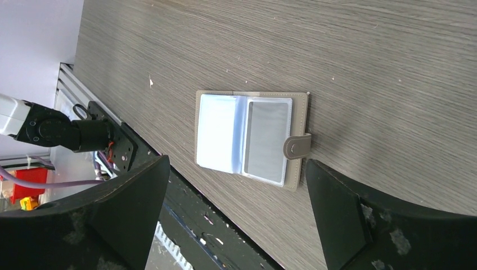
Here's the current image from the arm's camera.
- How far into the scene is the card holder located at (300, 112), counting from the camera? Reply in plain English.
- Looking through the camera, the card holder located at (300, 112) is about 25 cm away.
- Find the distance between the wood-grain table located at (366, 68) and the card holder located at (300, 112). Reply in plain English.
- The vector from the wood-grain table located at (366, 68) to the card holder located at (300, 112) has a length of 7 cm.
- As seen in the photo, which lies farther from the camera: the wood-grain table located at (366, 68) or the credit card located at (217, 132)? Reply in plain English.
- Between the wood-grain table located at (366, 68) and the credit card located at (217, 132), the greater distance from the camera belongs to the credit card.
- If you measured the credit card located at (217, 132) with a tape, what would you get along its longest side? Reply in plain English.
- At its longest, the credit card located at (217, 132) measures roughly 9 cm.
